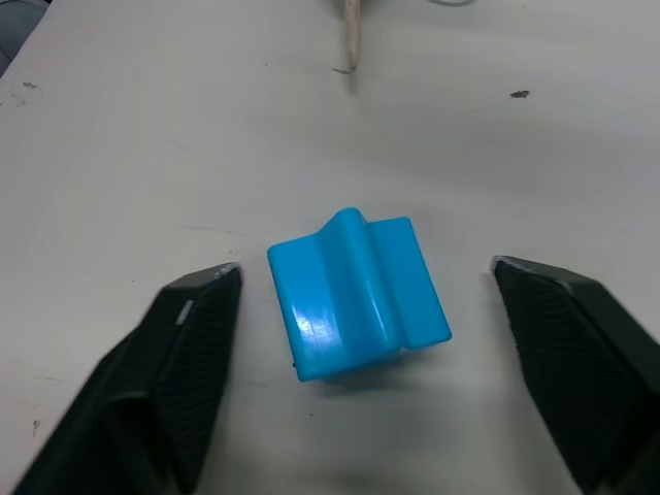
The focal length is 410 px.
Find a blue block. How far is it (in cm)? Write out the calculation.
Position in the image: (356, 293)
Edge pixels: (332, 217), (376, 361)
Size in the image = √((376 - 332)² + (361 - 217)²) = 151 px
Physical size ≈ 3.1 cm
Depth = focal length × physical size / size in the image = 410 × 3.1 / 151 = 8.4 cm
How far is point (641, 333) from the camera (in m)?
0.063
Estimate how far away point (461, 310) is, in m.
0.100
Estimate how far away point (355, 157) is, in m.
0.119
